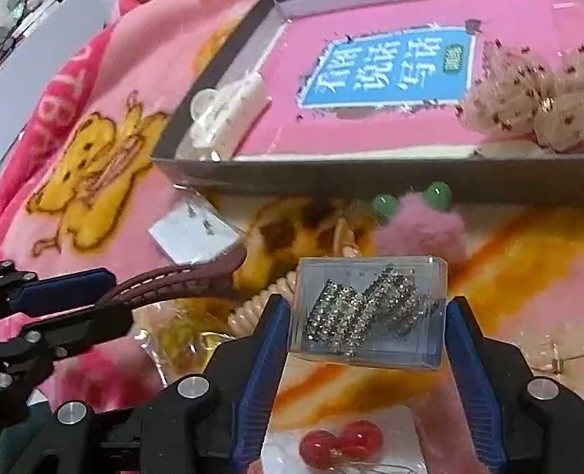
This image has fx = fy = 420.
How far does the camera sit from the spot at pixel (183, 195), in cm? I'd estimate 29.6 cm.
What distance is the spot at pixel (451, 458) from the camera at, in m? Depth: 0.143 m.
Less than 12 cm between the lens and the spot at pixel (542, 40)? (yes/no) no
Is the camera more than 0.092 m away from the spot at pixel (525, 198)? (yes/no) yes
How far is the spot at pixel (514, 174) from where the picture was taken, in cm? 16.9 cm or so.
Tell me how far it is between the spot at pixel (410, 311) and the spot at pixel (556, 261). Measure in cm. Approximately 10.5 cm.
